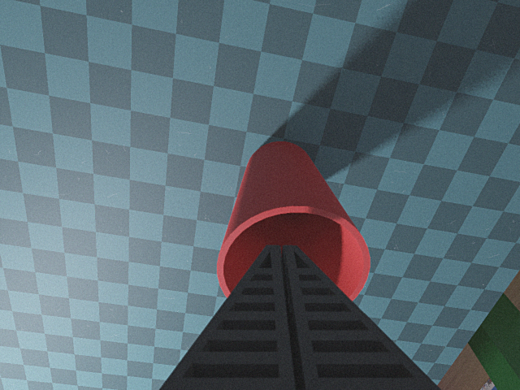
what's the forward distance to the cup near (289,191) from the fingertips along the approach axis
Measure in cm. 2.9
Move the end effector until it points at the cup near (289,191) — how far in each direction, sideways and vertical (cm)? 0.5 right / 1.6 up
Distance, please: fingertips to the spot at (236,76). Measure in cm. 13.3
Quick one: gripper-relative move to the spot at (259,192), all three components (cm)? 0.8 left / 1.1 up / 3.6 forward
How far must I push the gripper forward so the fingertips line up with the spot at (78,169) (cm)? 12.2
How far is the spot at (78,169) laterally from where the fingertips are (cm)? 14.1 left
